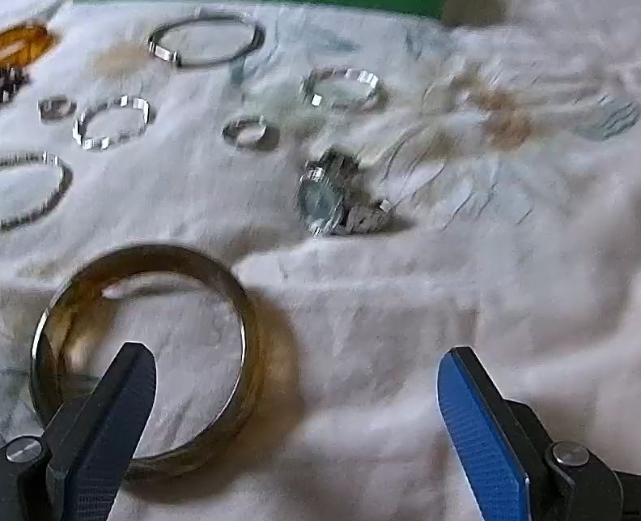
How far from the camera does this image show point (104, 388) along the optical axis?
0.090 metres

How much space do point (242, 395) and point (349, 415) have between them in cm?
3.0

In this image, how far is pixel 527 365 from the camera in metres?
0.140

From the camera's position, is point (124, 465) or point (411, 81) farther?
point (411, 81)

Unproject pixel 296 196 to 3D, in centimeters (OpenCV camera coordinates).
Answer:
(-0.9, -2.4, 18.5)

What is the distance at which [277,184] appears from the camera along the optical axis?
19.0 cm

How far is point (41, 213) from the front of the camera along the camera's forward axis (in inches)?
7.15

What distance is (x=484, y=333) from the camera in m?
0.148

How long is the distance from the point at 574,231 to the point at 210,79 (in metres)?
0.189

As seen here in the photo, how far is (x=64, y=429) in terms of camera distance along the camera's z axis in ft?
0.253

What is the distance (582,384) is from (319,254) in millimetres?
96

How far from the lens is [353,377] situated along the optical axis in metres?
0.141

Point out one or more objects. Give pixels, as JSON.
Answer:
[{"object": "brown bangle", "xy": [157, 365]}]

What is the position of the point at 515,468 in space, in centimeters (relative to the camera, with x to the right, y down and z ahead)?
(3.2, 3.5, 7.4)

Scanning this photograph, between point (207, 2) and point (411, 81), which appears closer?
point (411, 81)

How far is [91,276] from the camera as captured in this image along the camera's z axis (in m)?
0.156

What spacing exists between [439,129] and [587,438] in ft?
0.463
